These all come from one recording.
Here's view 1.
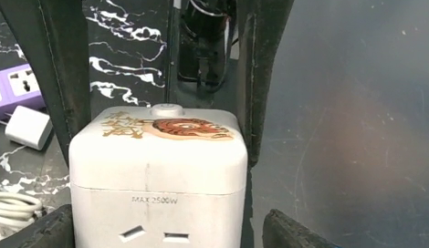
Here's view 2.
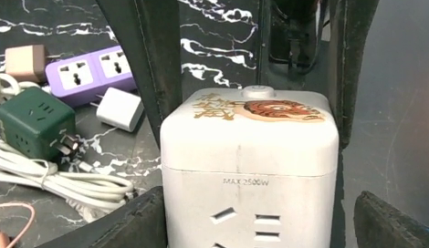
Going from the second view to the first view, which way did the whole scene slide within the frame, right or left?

left

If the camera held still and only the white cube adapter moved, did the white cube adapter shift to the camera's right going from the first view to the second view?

yes

